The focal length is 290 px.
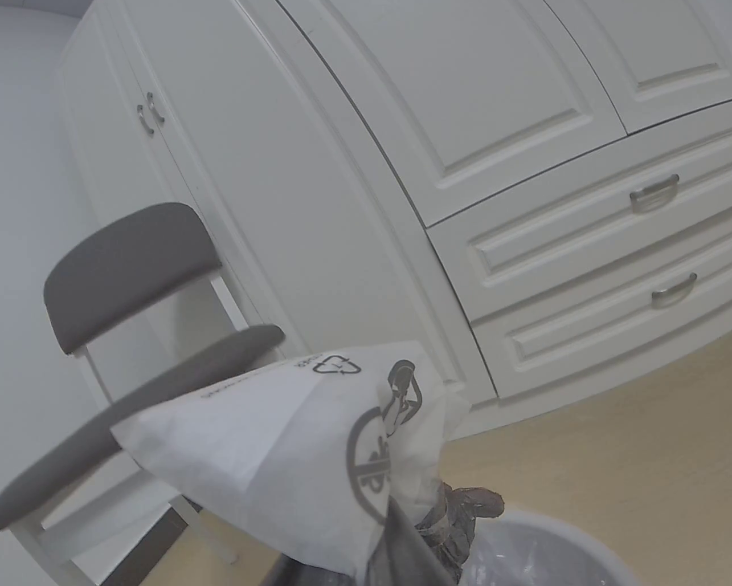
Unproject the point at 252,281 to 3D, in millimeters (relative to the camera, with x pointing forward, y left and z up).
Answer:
(627, 248, 30)

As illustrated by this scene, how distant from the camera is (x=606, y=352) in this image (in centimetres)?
46.5

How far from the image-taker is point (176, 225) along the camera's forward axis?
547 millimetres

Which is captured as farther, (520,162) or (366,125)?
(366,125)

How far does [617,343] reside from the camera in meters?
0.46

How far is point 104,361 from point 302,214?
83.2cm

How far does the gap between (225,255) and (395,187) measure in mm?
395

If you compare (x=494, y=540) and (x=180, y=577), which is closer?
(x=494, y=540)

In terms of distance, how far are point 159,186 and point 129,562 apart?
104.9 cm

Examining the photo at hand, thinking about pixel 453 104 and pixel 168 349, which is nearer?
pixel 453 104

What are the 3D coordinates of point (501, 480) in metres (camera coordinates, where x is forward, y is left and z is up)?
(0.438, -0.251, -0.326)

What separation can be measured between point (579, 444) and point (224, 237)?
32.37 inches

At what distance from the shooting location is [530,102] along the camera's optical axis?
1.369 ft

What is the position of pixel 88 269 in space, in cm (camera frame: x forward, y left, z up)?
(45.8, 55.8, 7.1)

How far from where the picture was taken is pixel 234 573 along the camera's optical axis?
44.1 cm

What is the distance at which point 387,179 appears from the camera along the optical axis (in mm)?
508

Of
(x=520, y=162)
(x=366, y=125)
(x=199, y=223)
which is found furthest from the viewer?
(x=199, y=223)

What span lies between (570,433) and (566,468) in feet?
0.28

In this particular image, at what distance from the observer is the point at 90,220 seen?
0.79 m

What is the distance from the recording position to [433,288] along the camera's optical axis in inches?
20.98

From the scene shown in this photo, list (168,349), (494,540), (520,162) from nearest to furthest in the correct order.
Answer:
(494,540) → (520,162) → (168,349)

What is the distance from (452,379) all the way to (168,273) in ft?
2.00

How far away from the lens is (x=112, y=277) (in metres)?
0.47
